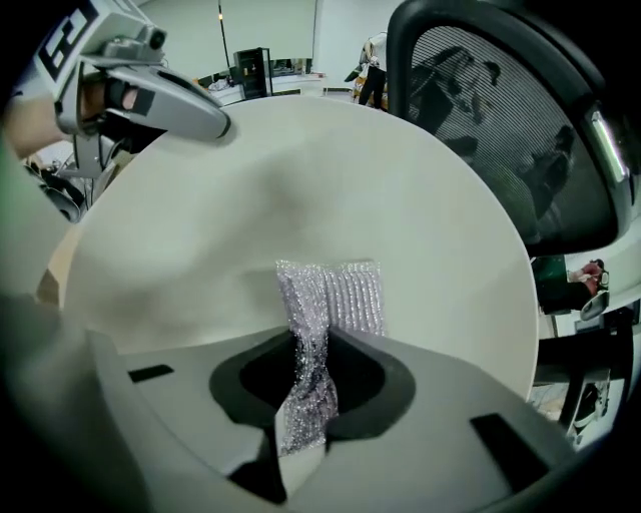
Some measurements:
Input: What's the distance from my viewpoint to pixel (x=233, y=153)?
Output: 11.3 centimetres
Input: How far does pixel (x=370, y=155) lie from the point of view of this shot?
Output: 12.4 centimetres
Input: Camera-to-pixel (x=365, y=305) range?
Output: 11.8 centimetres
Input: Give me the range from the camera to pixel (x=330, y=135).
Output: 12.3 centimetres
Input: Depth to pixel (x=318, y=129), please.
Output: 12.2 centimetres
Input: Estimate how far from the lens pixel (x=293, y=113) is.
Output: 11.3 centimetres
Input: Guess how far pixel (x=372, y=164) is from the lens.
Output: 12.6 centimetres
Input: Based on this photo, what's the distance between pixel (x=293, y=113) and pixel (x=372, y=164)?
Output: 9.0 centimetres
